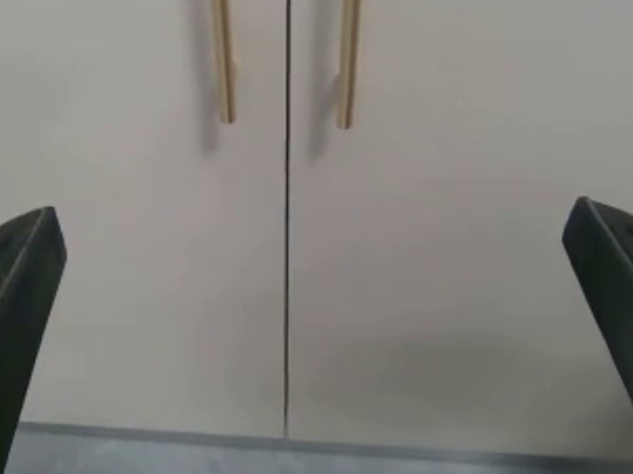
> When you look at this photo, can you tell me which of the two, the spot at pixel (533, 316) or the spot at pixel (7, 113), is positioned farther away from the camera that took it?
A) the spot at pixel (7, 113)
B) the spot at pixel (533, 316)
B)
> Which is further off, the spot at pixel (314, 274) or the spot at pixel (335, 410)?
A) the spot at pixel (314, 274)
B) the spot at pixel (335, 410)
B)
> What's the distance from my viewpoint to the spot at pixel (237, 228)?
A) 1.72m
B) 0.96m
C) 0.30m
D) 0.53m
D)
